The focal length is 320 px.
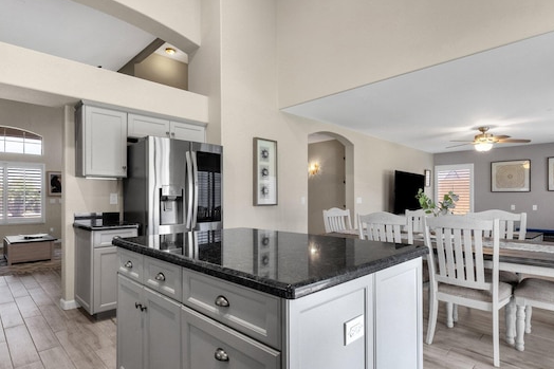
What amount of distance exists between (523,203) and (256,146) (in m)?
6.16

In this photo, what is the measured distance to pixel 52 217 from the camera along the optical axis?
787cm

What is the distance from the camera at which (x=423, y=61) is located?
3.07m

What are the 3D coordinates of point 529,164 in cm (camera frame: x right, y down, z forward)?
(525, -41, 687)

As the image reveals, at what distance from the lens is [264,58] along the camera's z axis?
4.39 meters

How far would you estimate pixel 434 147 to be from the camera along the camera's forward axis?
292 inches

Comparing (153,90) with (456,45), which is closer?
(456,45)

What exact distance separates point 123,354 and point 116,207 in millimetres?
2142

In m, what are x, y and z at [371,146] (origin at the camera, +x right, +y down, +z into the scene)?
(1.82, -0.73, 6.31)

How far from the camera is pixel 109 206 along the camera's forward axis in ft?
11.6

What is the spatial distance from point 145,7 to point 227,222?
256 centimetres

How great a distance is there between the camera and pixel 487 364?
2193 mm

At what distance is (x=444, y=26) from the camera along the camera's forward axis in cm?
295

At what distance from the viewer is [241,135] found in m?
4.09

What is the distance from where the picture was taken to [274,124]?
4486mm

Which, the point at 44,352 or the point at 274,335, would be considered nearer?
the point at 274,335

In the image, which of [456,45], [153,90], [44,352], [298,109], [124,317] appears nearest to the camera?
[124,317]

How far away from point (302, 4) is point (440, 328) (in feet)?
13.0

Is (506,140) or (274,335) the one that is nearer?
(274,335)

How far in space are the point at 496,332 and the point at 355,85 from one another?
2.60 m

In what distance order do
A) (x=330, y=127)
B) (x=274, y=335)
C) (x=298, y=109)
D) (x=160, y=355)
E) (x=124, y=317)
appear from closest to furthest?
(x=274, y=335) < (x=160, y=355) < (x=124, y=317) < (x=298, y=109) < (x=330, y=127)

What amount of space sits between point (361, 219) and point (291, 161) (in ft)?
6.11

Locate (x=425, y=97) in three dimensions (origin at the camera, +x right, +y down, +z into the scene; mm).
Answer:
(1763, -1026, 3931)
